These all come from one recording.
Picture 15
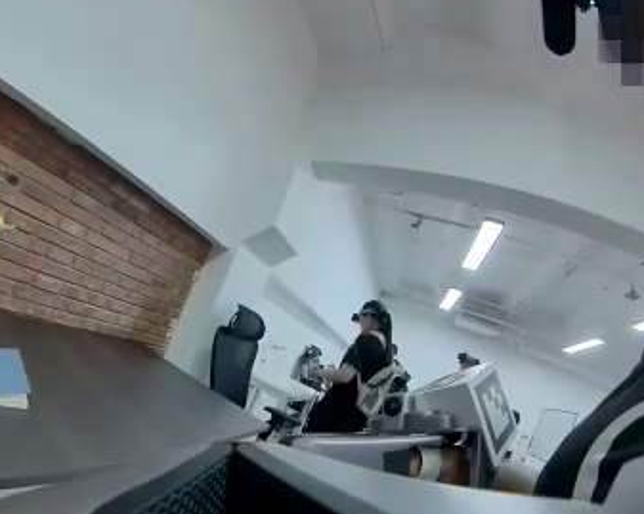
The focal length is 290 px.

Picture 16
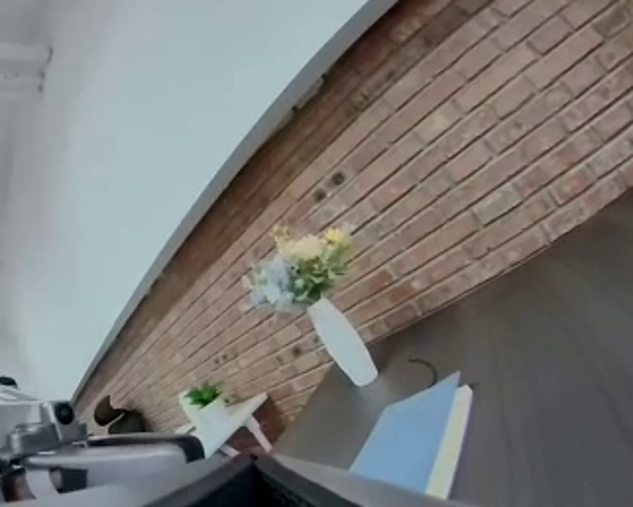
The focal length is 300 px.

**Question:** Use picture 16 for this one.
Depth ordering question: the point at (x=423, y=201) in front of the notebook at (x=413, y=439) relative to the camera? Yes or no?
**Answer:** No.

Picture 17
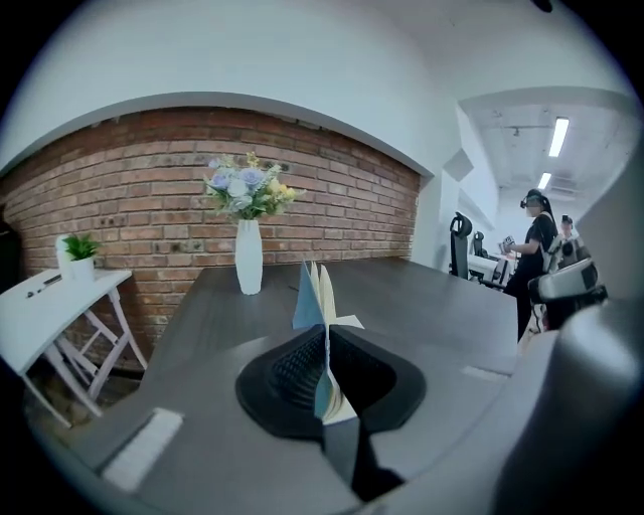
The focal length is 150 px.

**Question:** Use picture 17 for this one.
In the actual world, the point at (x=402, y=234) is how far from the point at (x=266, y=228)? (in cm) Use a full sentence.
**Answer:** Between the point at (x=402, y=234) and the point at (x=266, y=228), the distance is 95 centimeters.

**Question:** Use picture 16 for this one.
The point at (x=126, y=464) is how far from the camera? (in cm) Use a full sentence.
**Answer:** The range from the camera to the point at (x=126, y=464) is 12 centimeters.

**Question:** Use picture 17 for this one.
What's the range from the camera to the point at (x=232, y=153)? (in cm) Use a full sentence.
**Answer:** The camera is separated from the point at (x=232, y=153) by 49 centimeters.

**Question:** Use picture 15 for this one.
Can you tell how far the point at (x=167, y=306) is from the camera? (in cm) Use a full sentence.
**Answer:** Measured from the camera, the point at (x=167, y=306) is 136 centimeters away.

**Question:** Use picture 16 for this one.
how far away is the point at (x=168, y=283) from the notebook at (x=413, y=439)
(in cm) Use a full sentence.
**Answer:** The straight-line distance between the notebook at (x=413, y=439) and the point at (x=168, y=283) is 118 centimeters.

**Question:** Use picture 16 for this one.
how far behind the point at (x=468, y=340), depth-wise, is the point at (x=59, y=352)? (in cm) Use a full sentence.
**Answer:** Along the optical axis, the point at (x=59, y=352) is offset behind the point at (x=468, y=340) by 127 centimeters.

